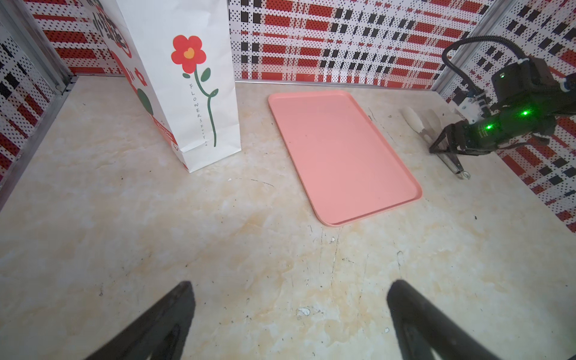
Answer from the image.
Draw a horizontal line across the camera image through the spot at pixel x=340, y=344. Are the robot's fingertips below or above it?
Above
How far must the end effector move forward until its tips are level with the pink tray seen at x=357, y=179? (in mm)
337 mm
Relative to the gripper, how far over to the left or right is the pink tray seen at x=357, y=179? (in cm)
Right 14.9 cm
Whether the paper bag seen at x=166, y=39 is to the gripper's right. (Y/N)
N
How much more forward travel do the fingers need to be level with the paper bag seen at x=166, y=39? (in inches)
8.0 in
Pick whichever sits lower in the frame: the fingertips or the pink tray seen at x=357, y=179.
The fingertips
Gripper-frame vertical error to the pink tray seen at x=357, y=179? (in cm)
Down 11.4 cm
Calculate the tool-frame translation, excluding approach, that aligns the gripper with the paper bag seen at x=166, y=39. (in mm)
Left 134 mm / up 116 mm
